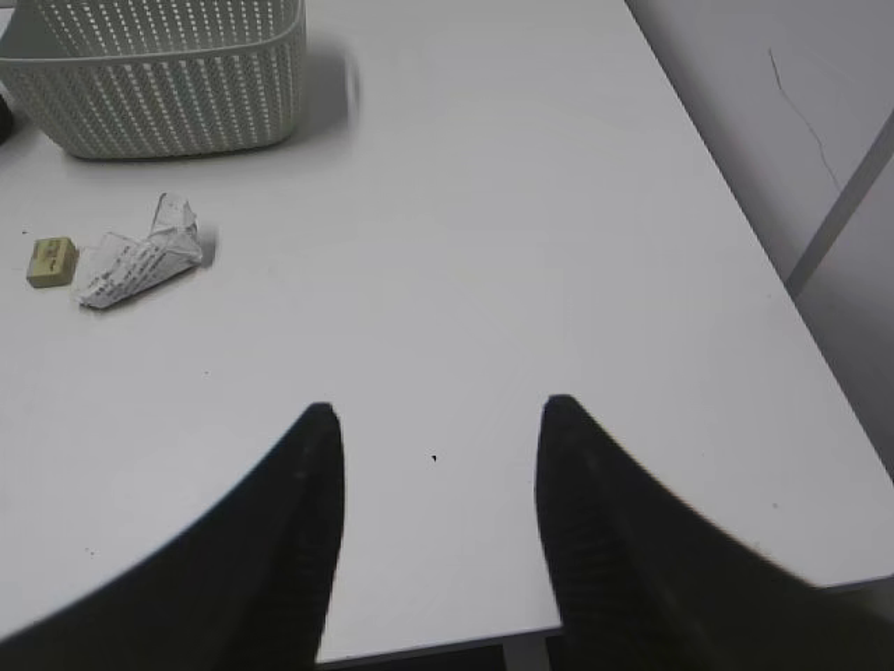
| end effector lateral offset to the perforated basket at (159, 71) | left by 17.0 cm |
| gripper lateral delta to the waste paper at (140, 257) | left by 17.7 cm |
| end effector to the waste paper at (140, 257) axial | 29.6 cm |
| gripper advance to level with the perforated basket at (159, 71) | 35.9 cm |
